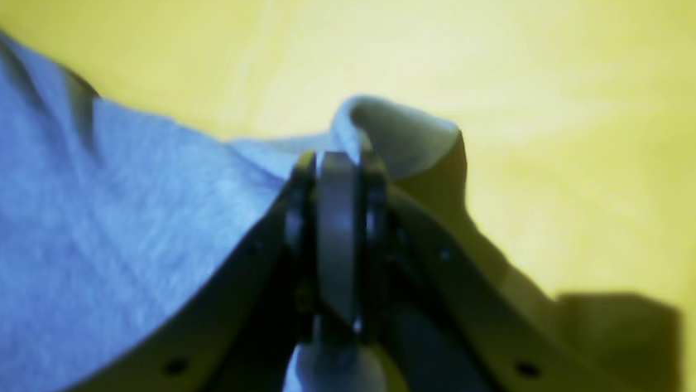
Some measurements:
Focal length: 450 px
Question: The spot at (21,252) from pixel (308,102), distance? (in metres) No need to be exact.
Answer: 0.19 m

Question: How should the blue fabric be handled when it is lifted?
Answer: It should be pinched securely at a fold and raised slowly so that it does not slip.

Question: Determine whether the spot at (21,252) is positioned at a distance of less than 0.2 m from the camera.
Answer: No

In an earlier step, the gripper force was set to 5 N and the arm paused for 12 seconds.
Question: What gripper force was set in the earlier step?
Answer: A force of 5 N

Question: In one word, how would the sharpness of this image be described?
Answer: Blurry

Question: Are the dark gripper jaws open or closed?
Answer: The dark gripper jaws appear to be closed, or very nearly so.

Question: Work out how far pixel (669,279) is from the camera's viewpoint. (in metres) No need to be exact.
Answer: 0.19 m

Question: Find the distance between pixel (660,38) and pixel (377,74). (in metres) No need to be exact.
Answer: 0.14 m

